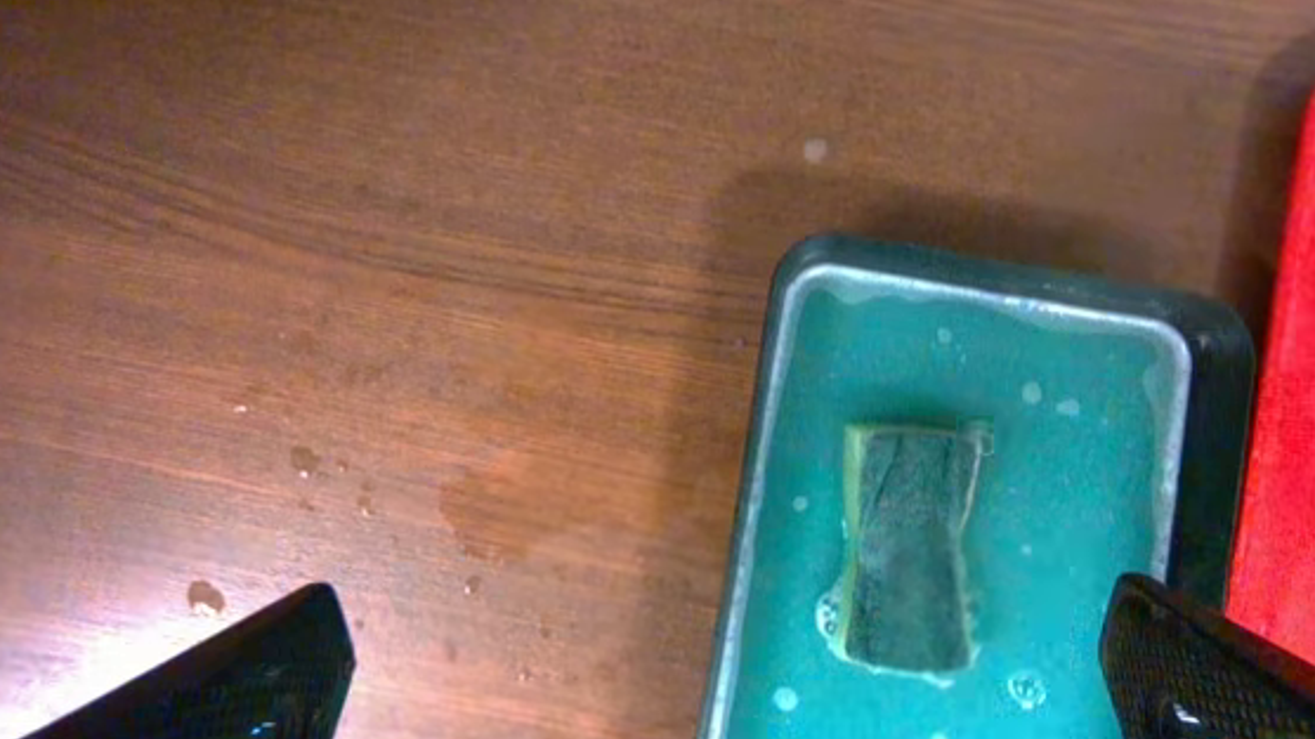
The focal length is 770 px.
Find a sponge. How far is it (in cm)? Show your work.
Location: (910, 466)
Edge pixels: (902, 668), (917, 428)
Span in the image = sqrt((917 - 902)**2 + (668 - 428)**2) = 240 px
True span ~ 9.6 cm
Depth = focal length * true span / span in the image = 770 * 9.6 / 240 = 30.8 cm
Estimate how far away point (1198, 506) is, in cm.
30.9
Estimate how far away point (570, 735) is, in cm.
32.1
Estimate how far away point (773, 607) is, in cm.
31.7
